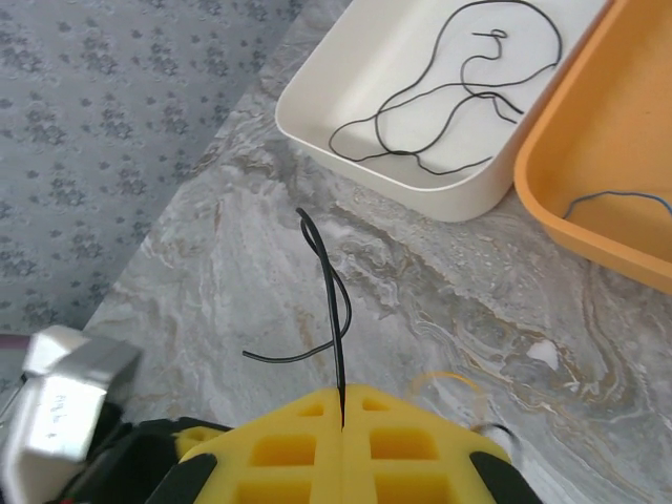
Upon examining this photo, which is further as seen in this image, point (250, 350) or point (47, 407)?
point (250, 350)

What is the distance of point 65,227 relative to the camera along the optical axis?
1.882 ft

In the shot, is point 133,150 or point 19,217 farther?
point 133,150

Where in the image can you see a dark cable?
[334,305]

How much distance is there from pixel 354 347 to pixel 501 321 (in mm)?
128

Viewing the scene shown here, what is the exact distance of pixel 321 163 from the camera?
0.441m

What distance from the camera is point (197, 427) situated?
0.237 m

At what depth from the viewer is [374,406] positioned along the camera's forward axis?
81 mm

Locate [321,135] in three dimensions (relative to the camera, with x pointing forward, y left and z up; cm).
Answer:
(47.6, 1.8, 13.5)

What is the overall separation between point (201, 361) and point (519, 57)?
0.458m

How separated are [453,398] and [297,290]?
18.6 centimetres

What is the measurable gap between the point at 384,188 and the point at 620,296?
19.8cm

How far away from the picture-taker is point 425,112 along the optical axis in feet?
1.421

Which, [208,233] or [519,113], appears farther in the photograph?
[208,233]

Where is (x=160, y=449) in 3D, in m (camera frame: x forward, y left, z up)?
(0.222, 0.097, -0.108)

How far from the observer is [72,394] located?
17.0cm

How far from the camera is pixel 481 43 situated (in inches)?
17.12

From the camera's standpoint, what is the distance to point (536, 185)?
0.298 meters
